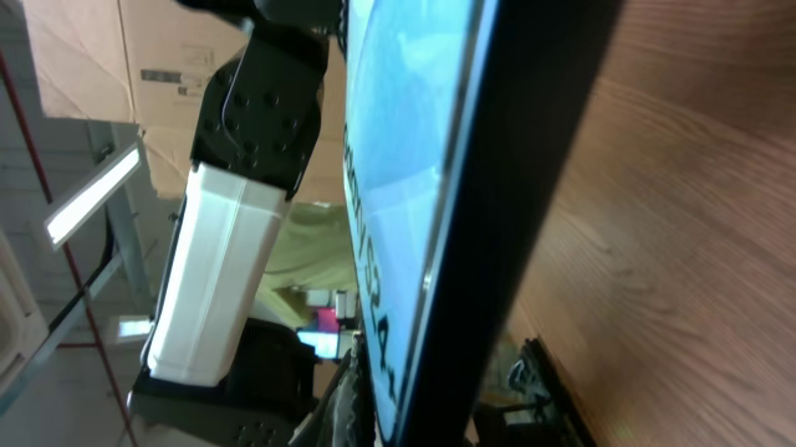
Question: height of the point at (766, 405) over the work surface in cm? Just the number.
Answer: 0

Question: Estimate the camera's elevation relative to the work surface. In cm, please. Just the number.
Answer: 31

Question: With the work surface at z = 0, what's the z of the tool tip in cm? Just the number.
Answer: 30

